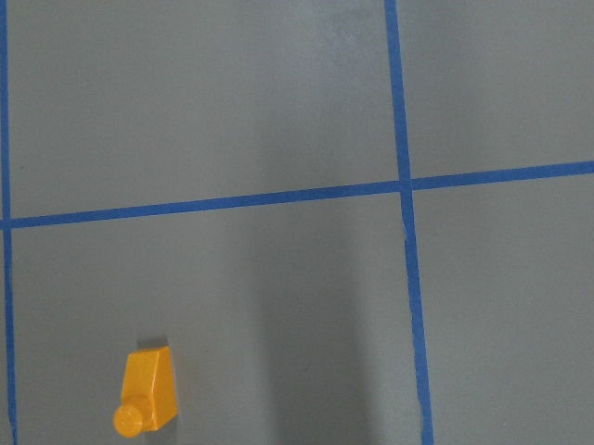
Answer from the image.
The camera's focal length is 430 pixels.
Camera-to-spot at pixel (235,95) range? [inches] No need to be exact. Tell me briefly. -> Roughly 16 inches.
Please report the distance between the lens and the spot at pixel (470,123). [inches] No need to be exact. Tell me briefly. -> 14 inches.
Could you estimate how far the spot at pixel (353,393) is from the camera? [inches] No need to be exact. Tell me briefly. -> Around 15 inches.
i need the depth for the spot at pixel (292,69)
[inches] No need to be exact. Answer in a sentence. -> That's 15 inches.
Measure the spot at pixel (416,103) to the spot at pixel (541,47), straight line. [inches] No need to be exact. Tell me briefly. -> 4 inches
